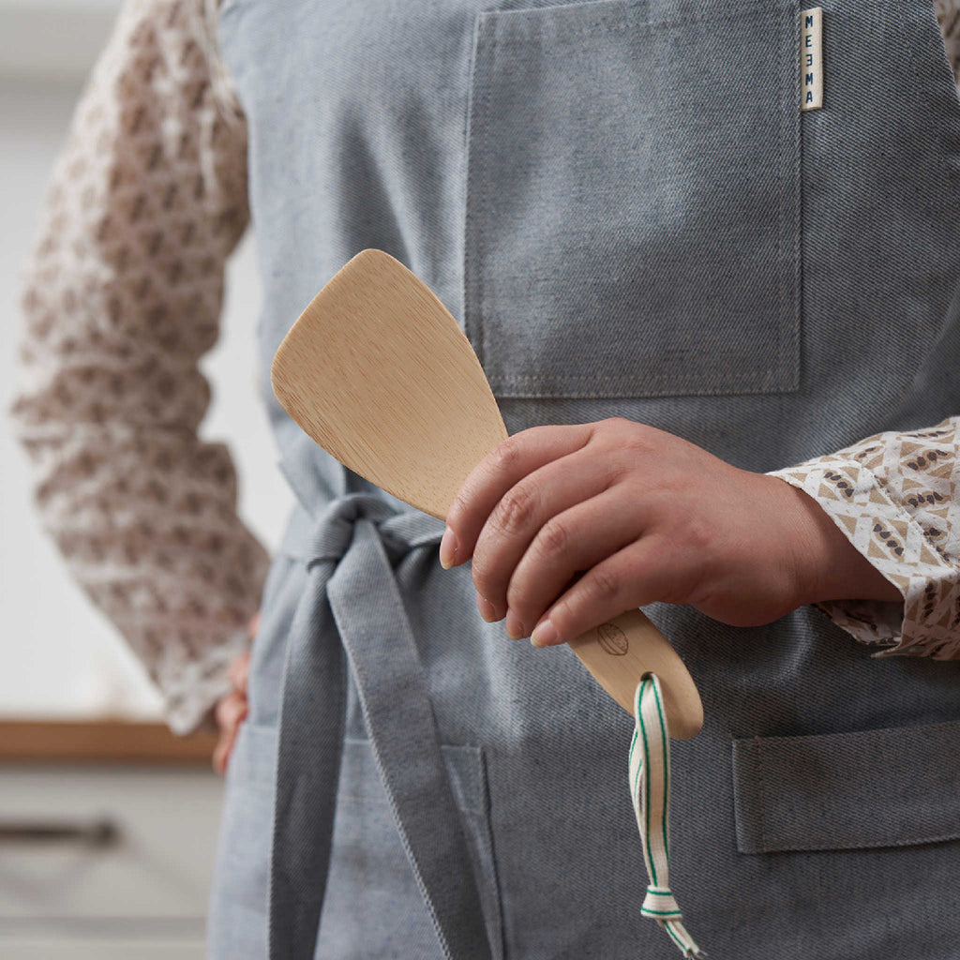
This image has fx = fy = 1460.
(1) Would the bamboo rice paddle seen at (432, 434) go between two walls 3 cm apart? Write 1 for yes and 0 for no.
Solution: 0
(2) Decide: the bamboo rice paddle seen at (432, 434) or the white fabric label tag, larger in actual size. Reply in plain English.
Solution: The bamboo rice paddle, at its longest.
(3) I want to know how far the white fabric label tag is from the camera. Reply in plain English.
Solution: The white fabric label tag sits about 57.2 cm away.
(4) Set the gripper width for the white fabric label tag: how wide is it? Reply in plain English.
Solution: Best guess: 0.9 cm.
